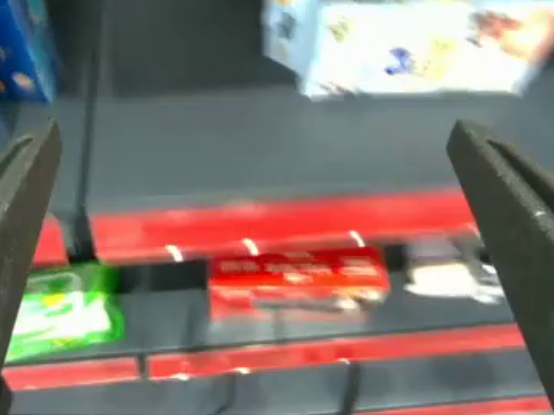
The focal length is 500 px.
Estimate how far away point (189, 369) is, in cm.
72.7
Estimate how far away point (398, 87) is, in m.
0.459
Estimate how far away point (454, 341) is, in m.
0.756
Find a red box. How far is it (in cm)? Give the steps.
Position in the image: (307, 281)
Edges: (208, 290), (387, 278)
Size in the image = √((387 - 208)² + (290 - 278)²) = 179 px
Actual size ≈ 23.9 cm
Depth = focal length × actual size / size in the image = 500 × 23.9 / 179 = 66.8 cm
